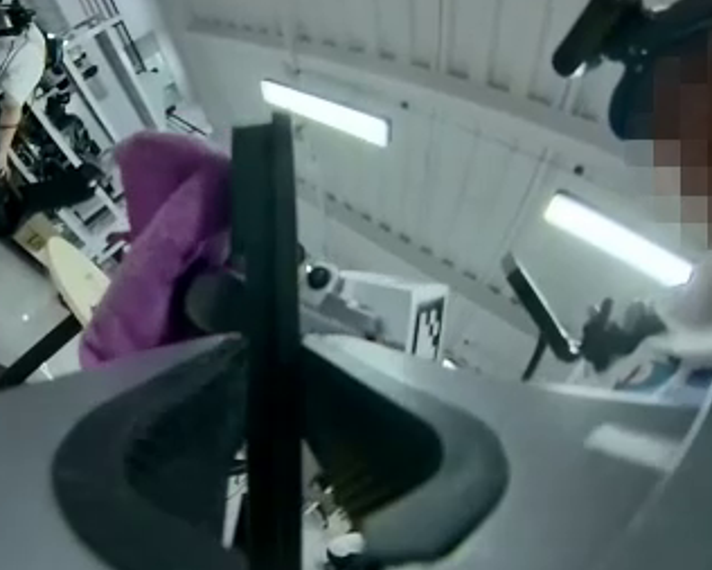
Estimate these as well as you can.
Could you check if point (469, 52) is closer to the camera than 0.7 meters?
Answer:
no
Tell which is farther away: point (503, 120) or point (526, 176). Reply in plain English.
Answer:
Of point (503, 120) and point (526, 176), the one farther from the camera is point (526, 176).
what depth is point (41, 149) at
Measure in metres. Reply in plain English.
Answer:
Relative to the camera, point (41, 149) sits at a depth of 1.76 meters.
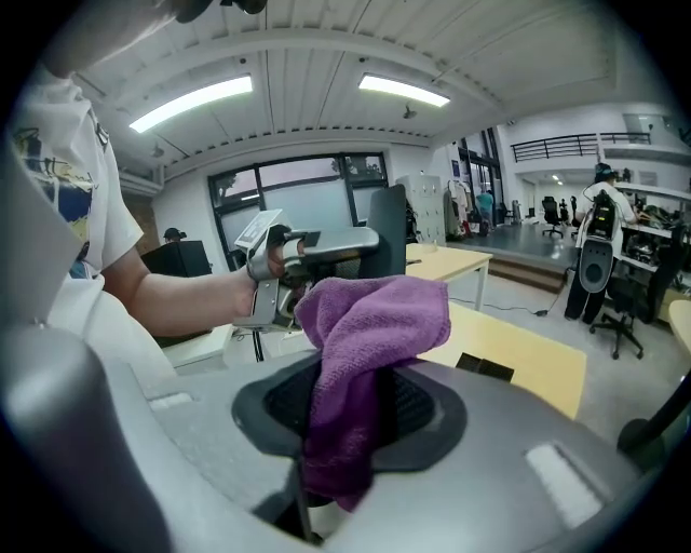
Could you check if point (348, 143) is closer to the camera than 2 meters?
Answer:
no
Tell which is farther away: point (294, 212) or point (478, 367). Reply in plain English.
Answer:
Of point (294, 212) and point (478, 367), the one farther from the camera is point (294, 212).
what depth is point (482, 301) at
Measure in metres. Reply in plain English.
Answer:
Relative to the camera, point (482, 301) sits at a depth of 1.14 meters.
